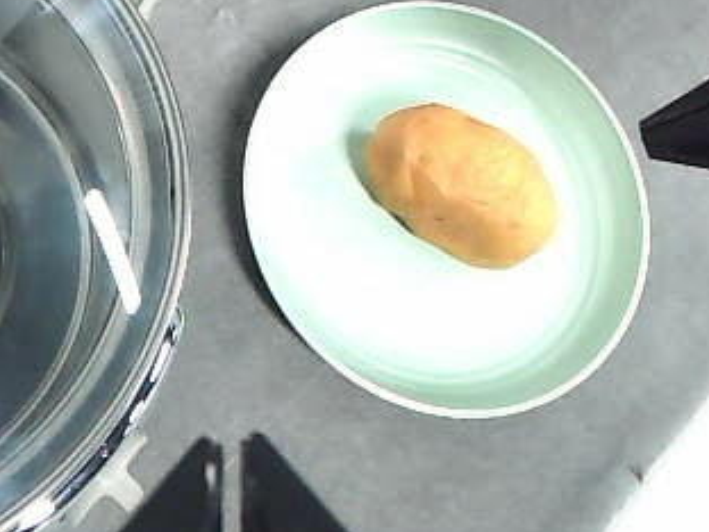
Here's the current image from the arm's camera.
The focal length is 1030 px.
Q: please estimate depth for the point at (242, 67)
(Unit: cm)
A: 50.1 cm
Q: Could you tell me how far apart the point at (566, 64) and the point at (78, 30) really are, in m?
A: 0.279 m
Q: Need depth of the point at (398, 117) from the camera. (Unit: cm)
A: 48.7 cm
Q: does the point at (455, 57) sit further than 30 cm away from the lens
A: Yep
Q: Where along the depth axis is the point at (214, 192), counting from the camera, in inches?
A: 19.0 in
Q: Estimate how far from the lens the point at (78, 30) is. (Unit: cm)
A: 34.4 cm
